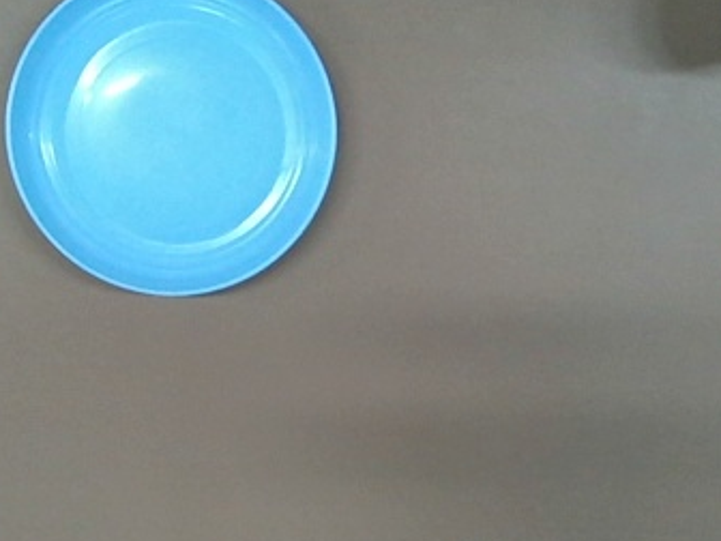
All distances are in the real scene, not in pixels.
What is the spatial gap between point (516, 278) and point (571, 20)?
168 mm

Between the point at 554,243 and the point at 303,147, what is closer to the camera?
the point at 303,147

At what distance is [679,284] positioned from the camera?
0.579 meters

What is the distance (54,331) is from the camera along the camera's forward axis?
519 mm

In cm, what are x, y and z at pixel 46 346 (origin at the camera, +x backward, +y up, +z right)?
(-51.9, -4.9, -20.3)

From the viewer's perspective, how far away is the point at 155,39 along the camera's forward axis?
49.6 centimetres

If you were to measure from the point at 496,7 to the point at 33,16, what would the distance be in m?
0.289

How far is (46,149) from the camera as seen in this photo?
0.490 m

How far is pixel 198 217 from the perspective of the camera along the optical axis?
516mm

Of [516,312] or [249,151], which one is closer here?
[249,151]

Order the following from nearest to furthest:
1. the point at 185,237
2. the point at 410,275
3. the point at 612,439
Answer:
the point at 185,237 → the point at 410,275 → the point at 612,439

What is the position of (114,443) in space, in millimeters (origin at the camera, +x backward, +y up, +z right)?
(-535, -114, -162)

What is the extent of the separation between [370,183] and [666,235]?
20.1cm

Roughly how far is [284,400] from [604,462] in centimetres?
22.6

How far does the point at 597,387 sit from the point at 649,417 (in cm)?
4.4

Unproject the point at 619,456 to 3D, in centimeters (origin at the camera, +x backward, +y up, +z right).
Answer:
(-59.1, -12.8, 17.6)

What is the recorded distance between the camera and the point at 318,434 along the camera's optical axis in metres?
0.556

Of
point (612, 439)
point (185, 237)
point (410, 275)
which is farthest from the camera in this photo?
point (612, 439)

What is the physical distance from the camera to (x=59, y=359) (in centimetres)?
52.1

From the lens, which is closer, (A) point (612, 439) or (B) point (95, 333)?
(B) point (95, 333)

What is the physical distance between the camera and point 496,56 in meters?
0.538

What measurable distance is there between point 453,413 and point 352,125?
20.3cm

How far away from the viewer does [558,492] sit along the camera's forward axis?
0.588m
